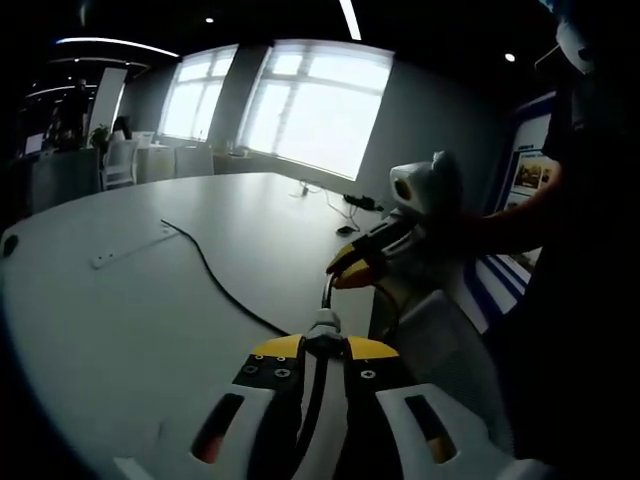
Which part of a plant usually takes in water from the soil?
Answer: The roots
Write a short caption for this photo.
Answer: A gripper holds a cable fitting at a table while a second gripper reaches in beside it.
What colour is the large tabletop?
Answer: White or light grey
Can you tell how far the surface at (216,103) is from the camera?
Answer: 2.53 metres
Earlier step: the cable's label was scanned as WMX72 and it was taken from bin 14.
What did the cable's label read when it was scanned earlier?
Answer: WMX72
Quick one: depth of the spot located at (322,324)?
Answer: 0.13 metres
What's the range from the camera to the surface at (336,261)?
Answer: 0.27 metres
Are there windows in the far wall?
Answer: Yes, there are
